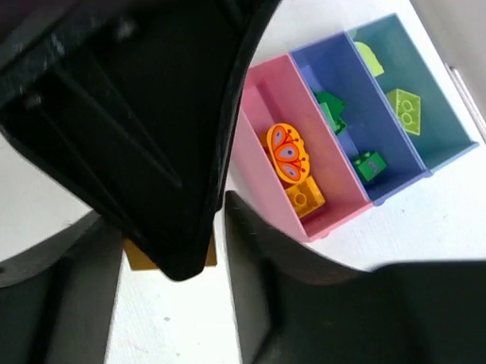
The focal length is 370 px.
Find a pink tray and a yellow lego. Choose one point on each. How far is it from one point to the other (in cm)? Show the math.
Pink tray: pixel (276, 95), depth ~ 40.4 cm
Yellow lego: pixel (306, 197), depth ~ 38.1 cm
Gap in the image plane ~ 11.0 cm
Depth gap = 40.4 - 38.1 = 2.3 cm
Total distance = sqrt(gap in the image plane**2 + depth gap**2) = sqrt(11.0**2 + 2.3**2) = 11.2 cm
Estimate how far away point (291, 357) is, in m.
0.06
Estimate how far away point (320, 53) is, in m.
0.41
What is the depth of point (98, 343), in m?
0.10
